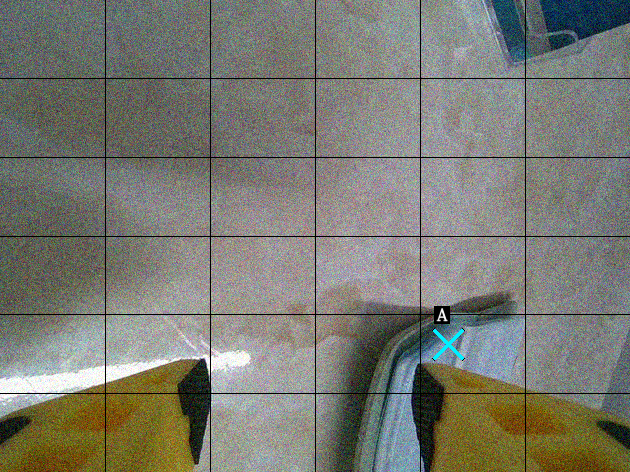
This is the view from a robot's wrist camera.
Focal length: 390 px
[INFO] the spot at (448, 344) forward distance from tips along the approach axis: 92 mm
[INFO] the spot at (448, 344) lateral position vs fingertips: 73 mm to the right
